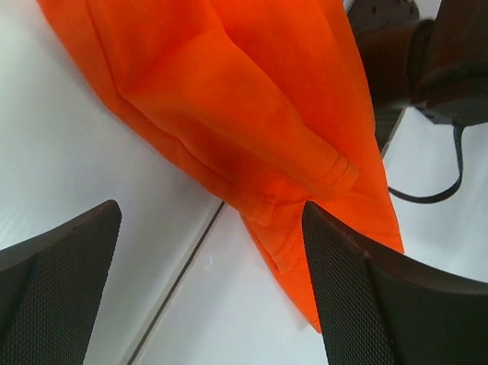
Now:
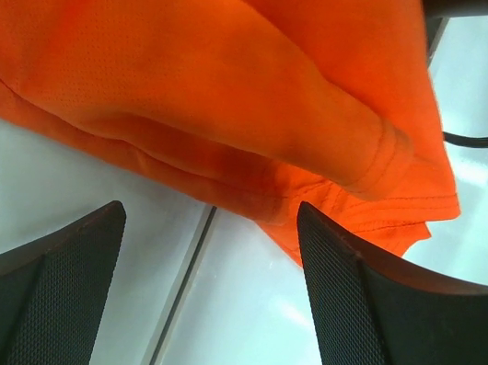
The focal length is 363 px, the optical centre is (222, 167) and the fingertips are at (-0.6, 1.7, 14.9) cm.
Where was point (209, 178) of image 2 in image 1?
[223, 177]
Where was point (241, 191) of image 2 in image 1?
[243, 192]
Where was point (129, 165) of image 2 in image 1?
[172, 157]
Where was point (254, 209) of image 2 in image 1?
[249, 207]
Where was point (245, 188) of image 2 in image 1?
[245, 190]
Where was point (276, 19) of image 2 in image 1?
[278, 83]
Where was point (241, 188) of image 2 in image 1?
[243, 189]
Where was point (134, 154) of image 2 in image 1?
[178, 148]
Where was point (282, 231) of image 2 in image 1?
[265, 232]
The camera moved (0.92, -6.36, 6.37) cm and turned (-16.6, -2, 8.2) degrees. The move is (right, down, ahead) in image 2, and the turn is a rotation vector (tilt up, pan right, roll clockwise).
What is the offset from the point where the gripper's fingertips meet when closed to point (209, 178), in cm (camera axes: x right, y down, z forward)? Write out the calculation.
In image 1: (223, 177)
Lens distortion: small
Corrected for the turn = (223, 177) rotated by (16.6, 2, -8.2) degrees = (230, 69)
Disparity in y = 69 - 178 = -109 px
Pixels from centre = 69 - 167 = -98 px
Depth = (focal length * move down - pixels from centre * move ahead) / disparity = (363 * (-6.36) - (-98) * 6.37) / (-109) = (-2308.68 - (-624.26)) / (-109) = -1684.42 / (-109) = 15.5 cm
Right of the camera = (x - centre x) * depth / focal length = (209 - 222) * 15.5 / 363 = -0.6 cm
Down from the camera = (y - centre y) * depth / focal length = (178 - 167) * 15.5 / 363 = 0.5 cm
Offset = (right, down, depth) - fingertips = (-0.6, 0.5, 15.5) - (-0.6, 1.7, 14.9) = (0.0, -1.2, 0.6) cm
Between the fingers? maybe
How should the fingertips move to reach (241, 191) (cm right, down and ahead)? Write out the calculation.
In image 1: (243, 192)
Lens distortion: small
Corrected for the turn = (243, 192) rotated by (16.6, 2, -8.2) degrees = (252, 81)
Disparity in y = 81 - 191 = -110 px
Pixels from centre = 81 - 167 = -86 px
Depth = (focal length * move down - pixels from centre * move ahead) / disparity = (363 * (-6.36) - (-86) * 6.37) / (-110) = (-2308.68 - (-547.82)) / (-110) = -1760.86 / (-110) = 16.0 cm
Right of the camera = (x - centre x) * depth / focal length = (241 - 222) * 16.0 / 363 = 0.8 cm
Down from the camera = (y - centre y) * depth / focal length = (191 - 167) * 16.0 / 363 = 1.1 cm
Offset = (right, down, depth) - fingertips = (0.8, 1.1, 16.0) - (-0.6, 1.7, 14.9) = (1.4, -0.6, 1.1) cm
Between the fingers? maybe
